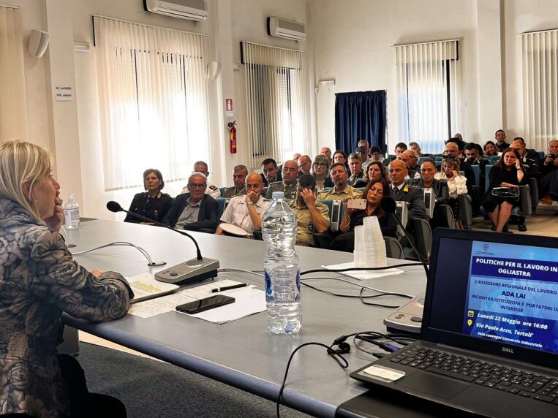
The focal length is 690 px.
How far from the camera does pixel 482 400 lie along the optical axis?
4.39 feet

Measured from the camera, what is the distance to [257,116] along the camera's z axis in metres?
11.4

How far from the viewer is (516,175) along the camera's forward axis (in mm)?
8364

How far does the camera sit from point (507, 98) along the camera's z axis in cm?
1192

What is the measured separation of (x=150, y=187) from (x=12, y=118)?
1860 mm

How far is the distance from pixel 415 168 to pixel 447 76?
4535 millimetres

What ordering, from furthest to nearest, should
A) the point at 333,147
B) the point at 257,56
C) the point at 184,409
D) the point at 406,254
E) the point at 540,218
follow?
the point at 333,147, the point at 257,56, the point at 540,218, the point at 406,254, the point at 184,409

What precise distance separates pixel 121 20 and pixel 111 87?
0.89 m

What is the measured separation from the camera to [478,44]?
11833 millimetres

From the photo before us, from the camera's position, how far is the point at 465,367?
58.5 inches

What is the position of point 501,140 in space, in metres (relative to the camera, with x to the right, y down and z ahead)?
(3.56, -1.10, 11.24)

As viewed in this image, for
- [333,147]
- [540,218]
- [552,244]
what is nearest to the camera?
[552,244]

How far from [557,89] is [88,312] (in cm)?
1096

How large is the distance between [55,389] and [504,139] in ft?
34.5

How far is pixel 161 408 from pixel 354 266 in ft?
4.20

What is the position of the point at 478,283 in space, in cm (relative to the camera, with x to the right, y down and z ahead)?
(45, 17, 160)

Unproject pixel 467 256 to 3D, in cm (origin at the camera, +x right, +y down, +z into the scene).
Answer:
(44, 11, 163)

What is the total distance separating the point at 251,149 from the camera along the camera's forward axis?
11.3m

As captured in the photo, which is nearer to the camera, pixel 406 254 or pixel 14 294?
pixel 14 294

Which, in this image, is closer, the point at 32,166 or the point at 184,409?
the point at 32,166

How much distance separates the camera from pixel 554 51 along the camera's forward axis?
37.2 feet

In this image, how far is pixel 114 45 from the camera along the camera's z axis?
8.54 metres

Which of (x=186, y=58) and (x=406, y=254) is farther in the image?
(x=186, y=58)
